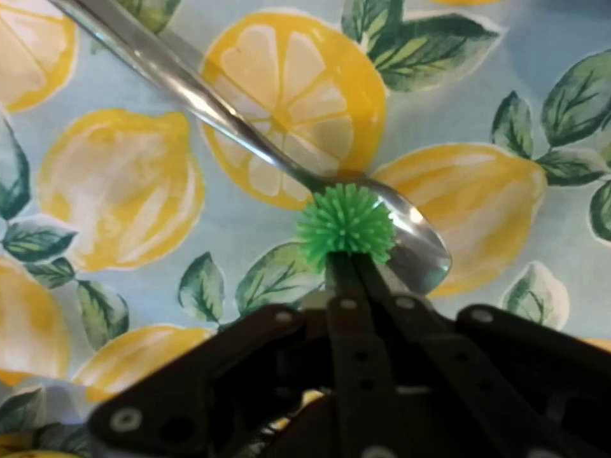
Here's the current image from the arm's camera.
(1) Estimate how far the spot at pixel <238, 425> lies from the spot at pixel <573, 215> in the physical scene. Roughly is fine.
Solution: 0.17 m
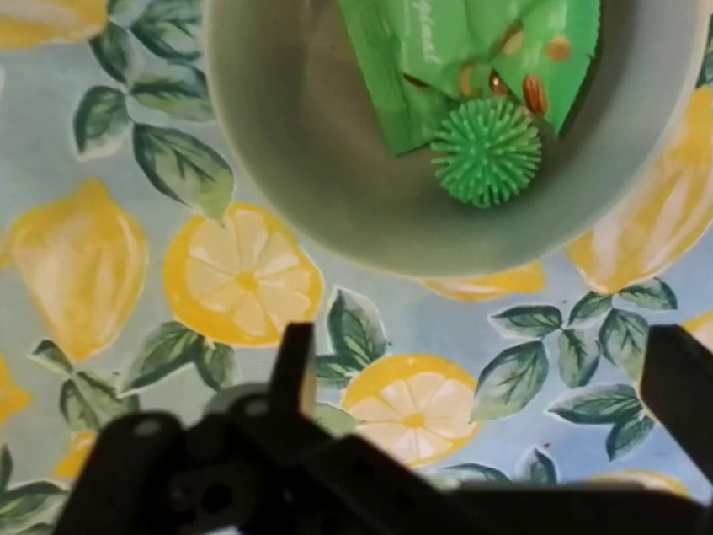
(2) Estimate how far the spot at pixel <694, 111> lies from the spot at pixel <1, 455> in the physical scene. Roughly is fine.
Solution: 0.38 m
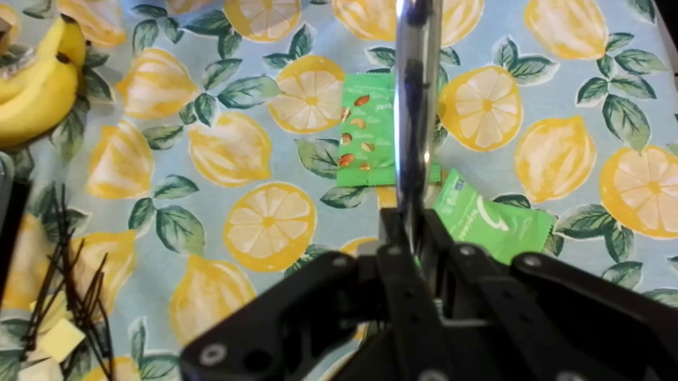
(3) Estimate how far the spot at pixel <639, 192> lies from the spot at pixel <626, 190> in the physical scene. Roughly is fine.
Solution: 0.01 m
